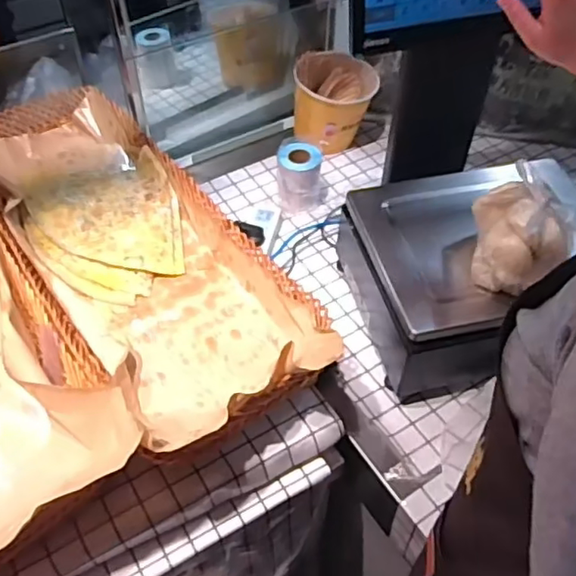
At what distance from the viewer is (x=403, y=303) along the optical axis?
801 millimetres

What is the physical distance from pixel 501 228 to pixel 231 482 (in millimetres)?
468

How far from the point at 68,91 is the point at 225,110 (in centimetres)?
32.5

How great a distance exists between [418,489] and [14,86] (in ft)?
3.361

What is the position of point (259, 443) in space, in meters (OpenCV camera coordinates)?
(-0.040, 0.213, 0.784)

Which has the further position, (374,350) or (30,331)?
(374,350)

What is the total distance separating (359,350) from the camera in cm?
93.7

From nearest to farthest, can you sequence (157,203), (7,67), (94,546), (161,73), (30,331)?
(94,546) < (30,331) < (157,203) < (7,67) < (161,73)

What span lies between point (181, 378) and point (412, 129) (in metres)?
0.533

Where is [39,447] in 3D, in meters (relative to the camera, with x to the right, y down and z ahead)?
(-0.326, 0.213, 0.752)

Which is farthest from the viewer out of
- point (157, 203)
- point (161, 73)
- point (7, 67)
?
point (161, 73)

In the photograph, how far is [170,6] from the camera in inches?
58.05

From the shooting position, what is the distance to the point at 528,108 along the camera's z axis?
1303 mm

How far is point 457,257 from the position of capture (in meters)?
0.877

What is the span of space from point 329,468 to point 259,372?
0.541 ft

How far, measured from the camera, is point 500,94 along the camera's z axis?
4.059 ft

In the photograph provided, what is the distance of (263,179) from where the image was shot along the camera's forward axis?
119.5cm

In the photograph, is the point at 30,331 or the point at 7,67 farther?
the point at 7,67

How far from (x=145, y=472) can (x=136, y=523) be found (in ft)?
0.217

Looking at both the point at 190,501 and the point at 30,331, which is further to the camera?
the point at 30,331

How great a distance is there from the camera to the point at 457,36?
90.6 cm

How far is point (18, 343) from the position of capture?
73.0cm

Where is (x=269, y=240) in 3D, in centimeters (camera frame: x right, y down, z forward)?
(-3.5, -7.6, 104.9)
